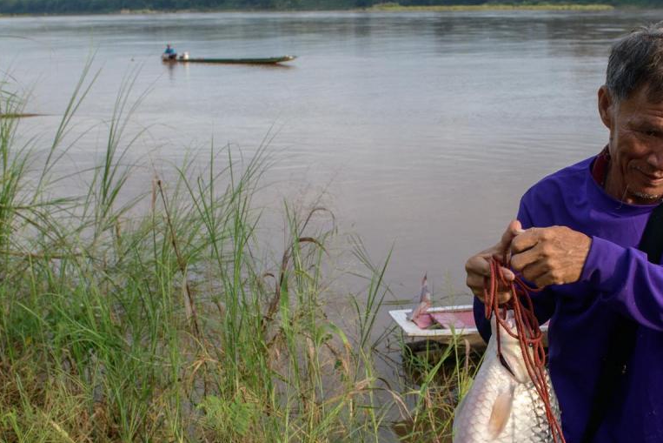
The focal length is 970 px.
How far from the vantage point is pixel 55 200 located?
234 inches

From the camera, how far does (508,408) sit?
2310 mm

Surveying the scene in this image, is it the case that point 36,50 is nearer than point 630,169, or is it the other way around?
point 630,169

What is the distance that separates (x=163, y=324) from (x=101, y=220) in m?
0.96

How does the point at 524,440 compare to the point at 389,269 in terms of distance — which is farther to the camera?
the point at 389,269

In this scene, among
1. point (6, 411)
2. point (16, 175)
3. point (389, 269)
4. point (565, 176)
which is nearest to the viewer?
point (565, 176)

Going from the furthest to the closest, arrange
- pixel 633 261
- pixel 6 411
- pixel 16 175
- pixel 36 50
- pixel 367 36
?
pixel 367 36, pixel 36 50, pixel 16 175, pixel 6 411, pixel 633 261

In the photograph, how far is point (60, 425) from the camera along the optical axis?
4640 mm

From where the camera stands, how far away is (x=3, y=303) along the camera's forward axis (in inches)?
221

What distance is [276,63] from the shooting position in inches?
1934

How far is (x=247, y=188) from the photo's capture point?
7.19 metres

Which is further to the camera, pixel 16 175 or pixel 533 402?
pixel 16 175

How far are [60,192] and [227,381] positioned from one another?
1308cm

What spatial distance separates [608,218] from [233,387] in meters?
3.04

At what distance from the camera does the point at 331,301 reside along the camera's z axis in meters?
8.18

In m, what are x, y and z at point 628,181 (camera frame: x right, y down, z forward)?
(0.78, -0.11, 2.51)

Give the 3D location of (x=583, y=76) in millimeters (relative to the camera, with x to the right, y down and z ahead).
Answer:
(10726, -6183, 40860)

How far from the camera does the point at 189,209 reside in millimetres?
7418

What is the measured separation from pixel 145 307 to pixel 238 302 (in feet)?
1.68

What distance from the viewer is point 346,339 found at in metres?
5.12

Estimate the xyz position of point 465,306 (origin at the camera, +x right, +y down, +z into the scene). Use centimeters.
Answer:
(153, 97, 1100)

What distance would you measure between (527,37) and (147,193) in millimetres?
63141

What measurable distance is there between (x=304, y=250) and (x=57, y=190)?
264 inches
